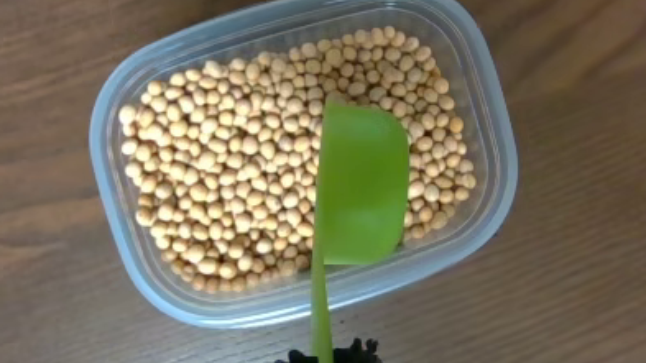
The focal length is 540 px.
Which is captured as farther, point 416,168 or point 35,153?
point 35,153

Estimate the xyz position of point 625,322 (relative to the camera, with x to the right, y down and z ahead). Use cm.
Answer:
(16.1, 7.6, 28.1)

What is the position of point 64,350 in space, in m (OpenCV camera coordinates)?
(-0.136, 0.089, 0.272)

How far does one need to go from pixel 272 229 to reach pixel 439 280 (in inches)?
4.07

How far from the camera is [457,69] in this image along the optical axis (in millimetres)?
222

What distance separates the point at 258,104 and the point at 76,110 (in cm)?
11.4

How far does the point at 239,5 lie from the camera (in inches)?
11.07

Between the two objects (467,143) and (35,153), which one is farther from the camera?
(35,153)

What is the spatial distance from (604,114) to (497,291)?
109mm

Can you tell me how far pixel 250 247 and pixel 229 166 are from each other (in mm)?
35

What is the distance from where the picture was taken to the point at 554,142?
28.4 centimetres

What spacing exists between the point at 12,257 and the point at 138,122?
12.5 cm

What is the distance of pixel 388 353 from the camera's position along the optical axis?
0.28m

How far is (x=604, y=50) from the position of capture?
286 millimetres

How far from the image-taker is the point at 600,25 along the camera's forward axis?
28.6 centimetres

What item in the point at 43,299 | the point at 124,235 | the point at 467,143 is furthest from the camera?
the point at 43,299

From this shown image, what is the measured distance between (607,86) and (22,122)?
1.007 feet

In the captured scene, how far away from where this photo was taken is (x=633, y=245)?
0.928 ft

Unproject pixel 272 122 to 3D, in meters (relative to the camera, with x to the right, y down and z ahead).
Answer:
(-0.022, -0.025, 0.229)

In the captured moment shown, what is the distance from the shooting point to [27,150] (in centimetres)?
27.5

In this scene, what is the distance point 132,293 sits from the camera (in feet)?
0.90

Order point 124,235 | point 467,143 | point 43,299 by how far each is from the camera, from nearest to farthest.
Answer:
1. point 124,235
2. point 467,143
3. point 43,299

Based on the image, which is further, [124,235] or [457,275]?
[457,275]
